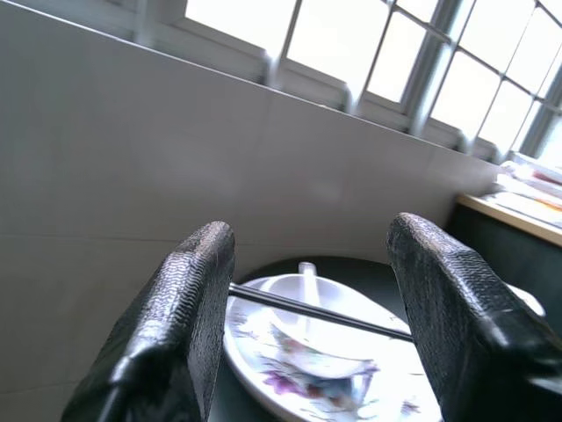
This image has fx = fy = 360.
(1) Camera-wise, the point at [384, 346] or the point at [329, 404], which is closer? Answer in a sentence.
Solution: Of the point at [384, 346] and the point at [329, 404], nearest the camera position is the point at [329, 404].
(2) What is the true 3D distance from the point at [435, 35] to the point at [384, 346] in millimetres? Answer in a sentence.
Solution: The distance from the point at [435, 35] to the point at [384, 346] is 622 mm.
(3) What's the 3D distance the point at [345, 348] to the point at [329, 404] in millimetres? Answer in a sentence.
Solution: Measured point to point, the point at [345, 348] and the point at [329, 404] are 64 mm apart.
